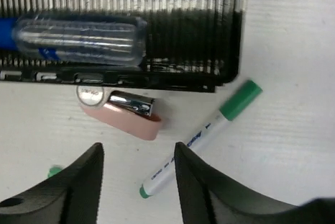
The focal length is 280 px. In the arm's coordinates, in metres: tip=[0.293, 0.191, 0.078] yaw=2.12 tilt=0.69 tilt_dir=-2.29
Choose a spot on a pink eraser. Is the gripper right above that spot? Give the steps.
Pink eraser: pixel (122, 115)
Going straight down, the gripper lands at: (158, 118)
Offset right in the picture ≈ -0.024 m
Offset up in the picture ≈ 0.003 m
Picture right, in the arm's axes = (cos(yaw), sin(yaw)) = (cos(2.12), sin(2.12)) = (-0.522, 0.853)
Picture up, in the arm's axes = (-sin(yaw), cos(yaw)) = (-0.853, -0.522)
Move = offset right · picture right + offset up · picture up = -0.024 · (-0.522, 0.853) + 0.003 · (-0.853, -0.522) = (0.010, -0.022) m
Goal = tip + move = (0.293, 0.191) + (0.010, -0.022) = (0.303, 0.169) m
Length of the move = √(0.010² + (-0.022)²) = 0.024 m
Lined up (within 0.02 m)? 0.024 ≥ 0.02, so no
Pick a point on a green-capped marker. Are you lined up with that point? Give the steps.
Green-capped marker: pixel (200, 138)
Going straight down, the gripper lands at: (158, 118)
Offset right in the picture ≈ 0.029 m
Offset up in the picture ≈ -0.016 m
Picture right, in the arm's axes = (cos(yaw), sin(yaw)) = (cos(2.12), sin(2.12)) = (-0.522, 0.853)
Picture up, in the arm's axes = (-sin(yaw), cos(yaw)) = (-0.853, -0.522)
Move = offset right · picture right + offset up · picture up = 0.029 · (-0.522, 0.853) + (-0.016) · (-0.853, -0.522) = (-0.001, 0.033) m
Goal = tip + move = (0.293, 0.191) + (-0.001, 0.033) = (0.292, 0.224) m
Length of the move = √((-0.001)² + 0.033²) = 0.033 m
Lined up (within 0.02 m)? 0.033 ≥ 0.02, so no
